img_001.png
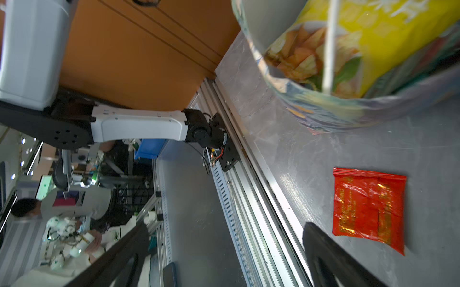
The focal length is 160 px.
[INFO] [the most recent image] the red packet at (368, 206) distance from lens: 23.5 cm.
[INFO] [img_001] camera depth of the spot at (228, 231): 43.2 cm.
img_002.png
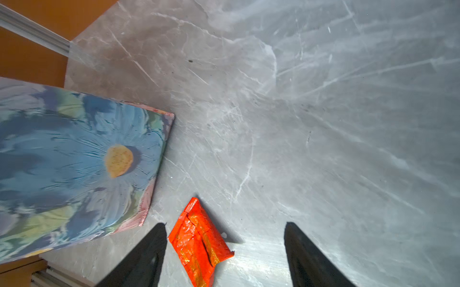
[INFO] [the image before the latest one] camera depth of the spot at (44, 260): 70.3 cm.
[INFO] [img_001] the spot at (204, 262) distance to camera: 47.5 cm.
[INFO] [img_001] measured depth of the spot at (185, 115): 42.7 cm.
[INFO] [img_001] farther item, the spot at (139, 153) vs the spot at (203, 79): The spot at (139, 153).
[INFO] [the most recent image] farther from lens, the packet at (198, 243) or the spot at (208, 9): The spot at (208, 9).
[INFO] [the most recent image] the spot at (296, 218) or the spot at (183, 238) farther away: The spot at (183, 238).
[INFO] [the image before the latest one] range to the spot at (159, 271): 65.6 cm.
